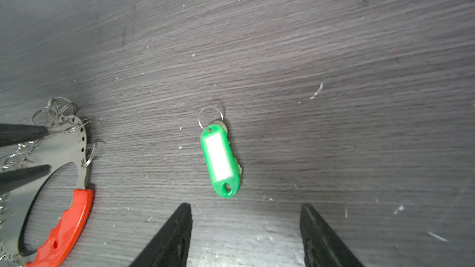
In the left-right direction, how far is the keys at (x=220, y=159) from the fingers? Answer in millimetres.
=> left by 16 millimetres
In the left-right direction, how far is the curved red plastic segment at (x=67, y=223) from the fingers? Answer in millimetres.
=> left by 164 millimetres
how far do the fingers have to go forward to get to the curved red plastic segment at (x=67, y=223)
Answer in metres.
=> 0.050 metres
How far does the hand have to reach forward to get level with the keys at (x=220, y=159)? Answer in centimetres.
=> 4.2 centimetres
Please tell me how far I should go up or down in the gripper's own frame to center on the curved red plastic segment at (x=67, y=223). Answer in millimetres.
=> down by 83 millimetres
